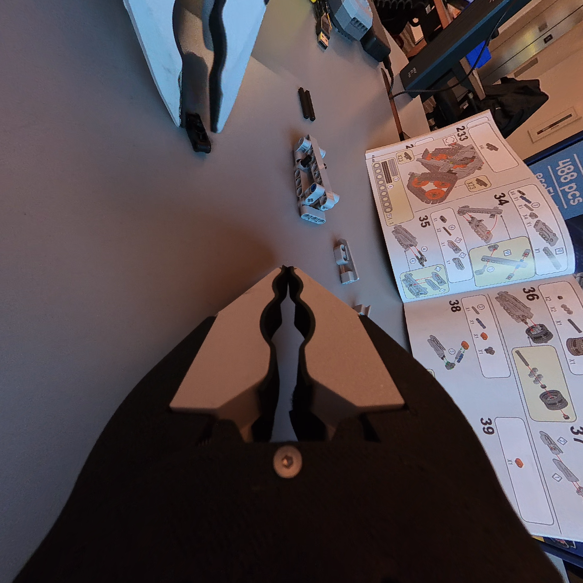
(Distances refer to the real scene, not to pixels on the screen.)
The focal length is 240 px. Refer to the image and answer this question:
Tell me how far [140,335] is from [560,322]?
280 mm

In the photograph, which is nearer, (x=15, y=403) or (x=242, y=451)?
(x=242, y=451)

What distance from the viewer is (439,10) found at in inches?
57.15

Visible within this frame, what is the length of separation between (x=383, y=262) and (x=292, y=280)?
158 mm

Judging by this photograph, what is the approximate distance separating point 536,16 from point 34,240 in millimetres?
7597

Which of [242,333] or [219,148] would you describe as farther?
[219,148]

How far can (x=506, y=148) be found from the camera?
22.9 cm

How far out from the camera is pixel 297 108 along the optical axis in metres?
0.22

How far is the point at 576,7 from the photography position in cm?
412.2

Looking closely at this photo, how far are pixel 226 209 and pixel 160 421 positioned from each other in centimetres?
11.8

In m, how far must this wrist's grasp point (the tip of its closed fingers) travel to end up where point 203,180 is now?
0.07

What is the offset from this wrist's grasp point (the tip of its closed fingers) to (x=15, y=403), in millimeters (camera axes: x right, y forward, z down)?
(-86, -76, 49)

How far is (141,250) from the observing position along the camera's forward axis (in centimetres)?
11.2

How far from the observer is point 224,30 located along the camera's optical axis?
12.3 cm

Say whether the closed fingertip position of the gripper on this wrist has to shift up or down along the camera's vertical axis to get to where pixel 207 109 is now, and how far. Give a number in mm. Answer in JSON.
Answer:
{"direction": "up", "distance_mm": 103}

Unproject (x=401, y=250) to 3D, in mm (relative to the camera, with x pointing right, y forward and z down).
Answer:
(106, 235, -40)

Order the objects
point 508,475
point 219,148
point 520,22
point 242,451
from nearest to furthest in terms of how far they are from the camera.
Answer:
point 242,451, point 219,148, point 508,475, point 520,22

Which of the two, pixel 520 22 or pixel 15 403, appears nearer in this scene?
pixel 15 403

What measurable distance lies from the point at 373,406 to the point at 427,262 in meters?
0.20

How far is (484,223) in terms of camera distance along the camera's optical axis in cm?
21.0

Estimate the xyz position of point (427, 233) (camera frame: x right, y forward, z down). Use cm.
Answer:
(12.6, 22.8, -5.4)

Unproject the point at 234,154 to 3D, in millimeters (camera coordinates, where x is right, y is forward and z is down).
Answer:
(-38, 161, -90)

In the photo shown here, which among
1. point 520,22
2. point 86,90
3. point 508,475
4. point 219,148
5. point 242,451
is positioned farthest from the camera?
point 520,22

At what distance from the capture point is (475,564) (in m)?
0.04

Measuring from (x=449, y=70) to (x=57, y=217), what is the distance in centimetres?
244.7

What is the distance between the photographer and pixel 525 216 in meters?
0.20

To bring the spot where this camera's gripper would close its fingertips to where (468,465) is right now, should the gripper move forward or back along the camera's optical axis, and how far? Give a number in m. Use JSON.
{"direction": "back", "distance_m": 0.100}
